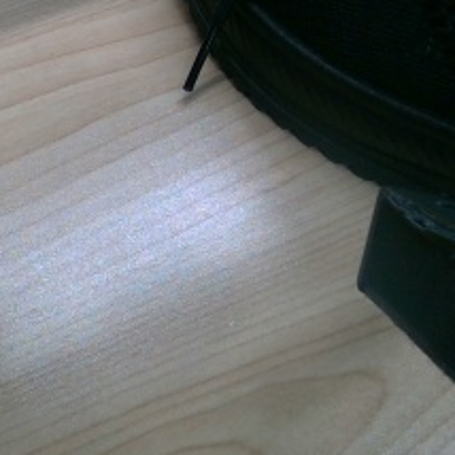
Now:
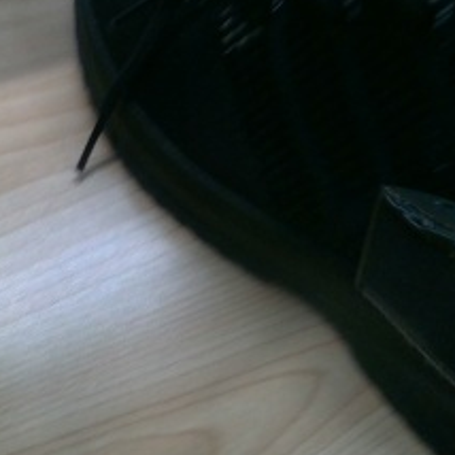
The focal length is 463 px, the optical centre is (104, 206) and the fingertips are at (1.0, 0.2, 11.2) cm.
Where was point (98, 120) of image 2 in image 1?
[209, 31]
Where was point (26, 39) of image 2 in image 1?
out of view
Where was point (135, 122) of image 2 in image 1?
[255, 26]
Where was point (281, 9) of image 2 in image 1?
out of view
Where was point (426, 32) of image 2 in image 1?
out of view
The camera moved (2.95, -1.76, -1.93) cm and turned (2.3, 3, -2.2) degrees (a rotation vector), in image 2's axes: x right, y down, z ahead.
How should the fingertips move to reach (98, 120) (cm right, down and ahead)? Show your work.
In image 1: (209, 31)
Lens distortion: small
With the camera's turn undone = (209, 31) rotated by (-2.3, -3, 2.2) degrees = (189, 57)
Parallax in x = 189 − 98 = 91 px
Pixels from centre = 189 − 104 = 85 px
Depth = (focal length × move right − pixels from centre × move ahead) / parallax = (463 × 2.95 − 85 × (-1.93)) / 91 = (1365.85 − (-164.05)) / 91 = 1529.9 / 91 = 16.8 cm
Right of the camera = (x − centre x) × depth / focal length = (98 − 104) × 16.8 / 463 = -0.2 cm
Down from the camera = (y − centre y) × depth / focal length = (120 − 206) × 16.8 / 463 = -3.1 cm
From the fingertips = (right, down, depth) − fingertips = (-0.2, -3.1, 16.8) − (1.0, 0.2, 11.2) = (-1.2, -3.3, 5.6) cm
If I closed now, would that point be between the fingertips? no
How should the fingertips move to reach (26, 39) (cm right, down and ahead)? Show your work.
In image 1: out of view, so can't triangulate
Depth ≈ 20.3 cm
Right of the camera = (x − centre x) × depth / focal length = (26 − 104) × 20.3 / 463 = -3.4 cm
Down from the camera = (y − centre y) × depth / focal length = (39 − 206) × 20.3 / 463 = -7.3 cm
From the fingertips = (right, down, depth) − fingertips = (-3.4, -7.3, 20.3) − (1.0, 0.2, 11.2) = (-4.4, -7.5, 9.1) cm
If I closed now, would that point be between the fingertips? no
